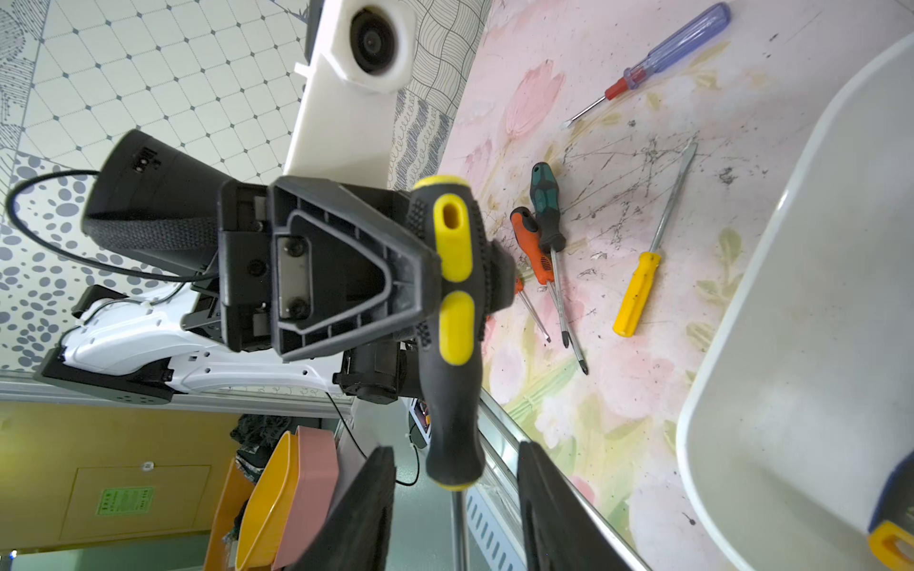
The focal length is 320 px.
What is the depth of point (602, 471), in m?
0.269
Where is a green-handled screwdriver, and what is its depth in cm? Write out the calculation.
Location: (544, 187)
Endpoints: (540, 162), (566, 347)
Span in the image = √((566 - 540)² + (347 - 162)²) = 187 px
True span ≈ 20.2 cm
Depth = focal length × true span / span in the image = 320 × 20.2 / 187 = 34.6 cm
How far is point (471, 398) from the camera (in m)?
0.090
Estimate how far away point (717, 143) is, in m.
0.255
